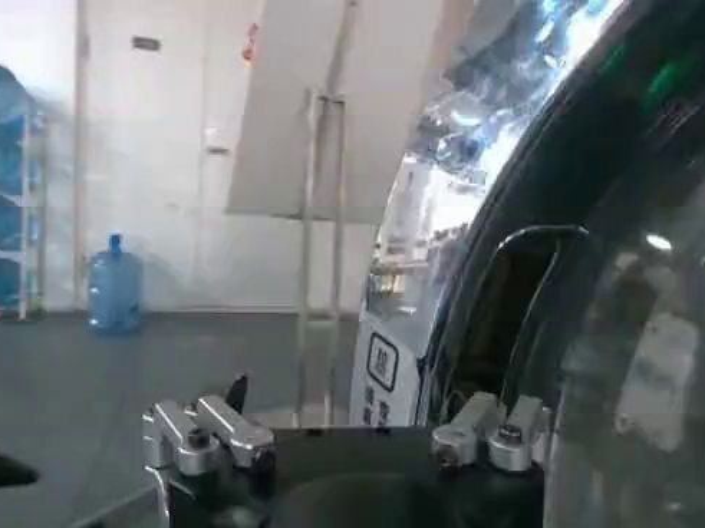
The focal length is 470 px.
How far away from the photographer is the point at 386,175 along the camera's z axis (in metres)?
1.596

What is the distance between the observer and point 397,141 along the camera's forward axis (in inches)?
61.96

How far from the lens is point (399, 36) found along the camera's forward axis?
4.783 ft

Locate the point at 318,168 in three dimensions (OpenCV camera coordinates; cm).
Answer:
(-10.9, -29.0, 143.2)

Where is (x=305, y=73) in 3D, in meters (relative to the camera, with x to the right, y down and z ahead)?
(-0.137, -0.535, 1.319)

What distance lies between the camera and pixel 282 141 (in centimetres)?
134.1

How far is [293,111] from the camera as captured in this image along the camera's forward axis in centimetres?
133.3

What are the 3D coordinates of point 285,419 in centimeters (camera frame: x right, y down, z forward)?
(-23.0, 52.4, 155.7)

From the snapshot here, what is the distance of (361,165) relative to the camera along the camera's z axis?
60.10 inches

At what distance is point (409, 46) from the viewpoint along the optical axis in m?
1.488

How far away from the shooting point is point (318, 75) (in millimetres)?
1342

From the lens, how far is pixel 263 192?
1358mm
